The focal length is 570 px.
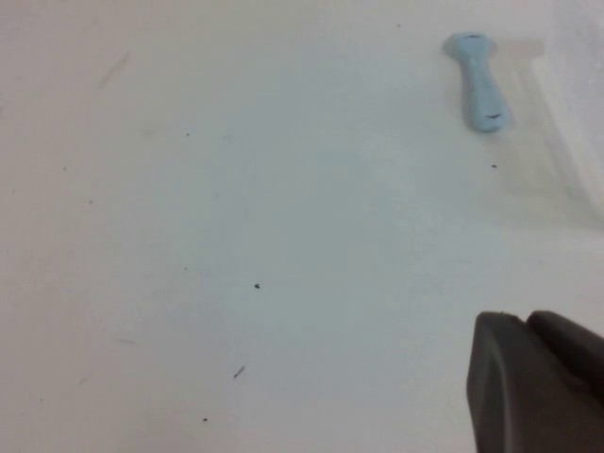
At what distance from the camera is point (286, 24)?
1.706ft

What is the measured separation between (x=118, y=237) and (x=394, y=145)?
18.9 cm

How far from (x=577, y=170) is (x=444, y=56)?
16.6 cm

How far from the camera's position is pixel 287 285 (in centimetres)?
30.5

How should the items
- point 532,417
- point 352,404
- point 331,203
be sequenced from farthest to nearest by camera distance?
point 331,203 > point 352,404 > point 532,417

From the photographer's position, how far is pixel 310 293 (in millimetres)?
300

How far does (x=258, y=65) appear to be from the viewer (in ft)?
1.531

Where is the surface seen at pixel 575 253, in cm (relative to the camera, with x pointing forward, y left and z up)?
(30.9, -14.4, -1.1)

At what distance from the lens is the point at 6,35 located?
535mm

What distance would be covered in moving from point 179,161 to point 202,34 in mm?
180

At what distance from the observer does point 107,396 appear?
26.1cm

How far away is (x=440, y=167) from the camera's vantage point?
0.371m

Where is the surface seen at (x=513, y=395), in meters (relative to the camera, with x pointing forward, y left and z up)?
(0.081, -0.029, -0.023)

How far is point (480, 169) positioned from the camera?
0.367m

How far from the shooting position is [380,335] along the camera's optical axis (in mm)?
277

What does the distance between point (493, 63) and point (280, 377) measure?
32.3cm

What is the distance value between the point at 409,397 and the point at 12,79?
1.331 ft

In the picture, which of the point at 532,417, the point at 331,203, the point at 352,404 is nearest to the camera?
the point at 532,417

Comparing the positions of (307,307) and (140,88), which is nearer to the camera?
(307,307)

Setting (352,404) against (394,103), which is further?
(394,103)

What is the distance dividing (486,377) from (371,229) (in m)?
0.226

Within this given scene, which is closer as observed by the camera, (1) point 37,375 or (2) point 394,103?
(1) point 37,375

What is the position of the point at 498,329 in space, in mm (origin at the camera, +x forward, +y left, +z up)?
(104, -35, -18)
